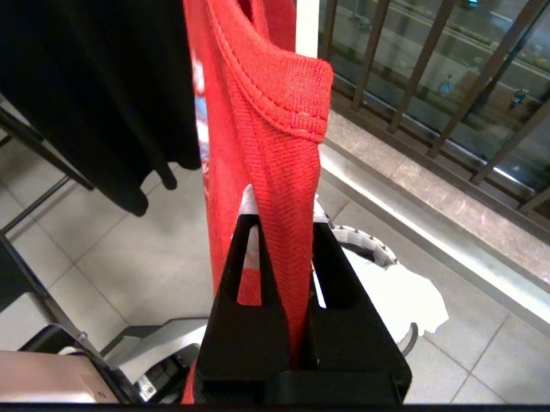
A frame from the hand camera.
Calculate the distance from the surface at (x=446, y=127) to the surface at (x=409, y=145). Give it in centimetres.
10.1 centimeters
From where this photo was taken, how far away is the surface at (x=468, y=228)? Give it in centimetres.
96.9 centimeters
What's the distance to the surface at (x=366, y=84) from the camera position? Give it in centimetres.
106.2 centimeters
need distance the surface at (x=389, y=184) to the surface at (x=49, y=313)
Give it in centimetres.
86.7 centimeters
Tell which is farther away: the surface at (x=446, y=127) or the surface at (x=49, y=313).
the surface at (x=446, y=127)
What's the camera's distance to the surface at (x=389, y=184)? Give it in centimetres.
104.1 centimeters
what depth is the surface at (x=46, y=254) at
Give it in centimetres.
131.9 centimeters
